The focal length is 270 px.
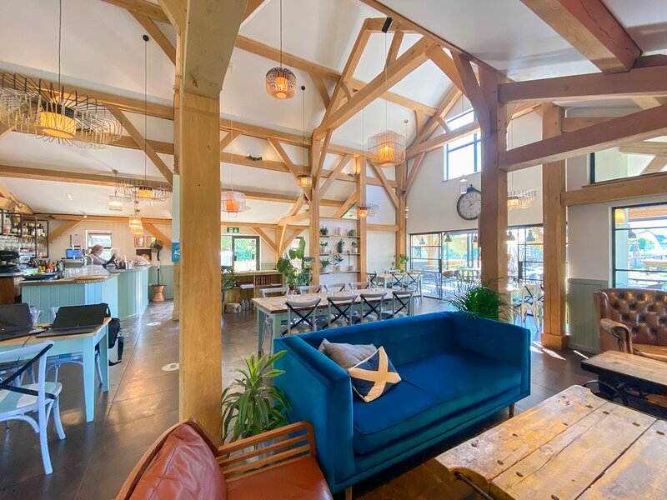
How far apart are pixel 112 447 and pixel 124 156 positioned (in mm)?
6486

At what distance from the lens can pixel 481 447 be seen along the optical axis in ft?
4.30

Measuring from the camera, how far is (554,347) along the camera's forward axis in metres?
4.09

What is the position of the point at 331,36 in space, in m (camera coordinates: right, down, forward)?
(-0.04, -4.14, 5.19)

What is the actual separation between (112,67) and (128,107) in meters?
0.69

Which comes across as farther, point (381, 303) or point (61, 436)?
point (381, 303)

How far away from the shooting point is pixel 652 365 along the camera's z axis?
2277mm

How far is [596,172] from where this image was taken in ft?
12.7

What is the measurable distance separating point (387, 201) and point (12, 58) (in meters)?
8.65

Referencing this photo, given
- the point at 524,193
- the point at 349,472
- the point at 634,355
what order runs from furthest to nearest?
1. the point at 524,193
2. the point at 634,355
3. the point at 349,472

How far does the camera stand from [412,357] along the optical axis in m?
2.58

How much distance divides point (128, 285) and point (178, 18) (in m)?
6.25

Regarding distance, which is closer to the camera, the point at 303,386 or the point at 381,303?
the point at 303,386

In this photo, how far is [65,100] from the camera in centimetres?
271

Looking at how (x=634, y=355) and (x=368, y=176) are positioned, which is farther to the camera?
(x=368, y=176)

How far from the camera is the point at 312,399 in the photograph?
5.29ft

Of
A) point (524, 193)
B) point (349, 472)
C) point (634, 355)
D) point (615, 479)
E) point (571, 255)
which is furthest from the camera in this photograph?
point (524, 193)

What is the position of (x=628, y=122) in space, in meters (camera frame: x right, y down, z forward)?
(2.38, -1.03, 2.16)

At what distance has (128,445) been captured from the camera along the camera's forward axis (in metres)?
2.07

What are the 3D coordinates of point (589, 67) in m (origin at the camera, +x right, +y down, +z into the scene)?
(2.51, -1.79, 2.64)

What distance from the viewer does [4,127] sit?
15.6 ft

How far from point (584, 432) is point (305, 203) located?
7973 millimetres

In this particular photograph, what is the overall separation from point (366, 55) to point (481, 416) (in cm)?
646
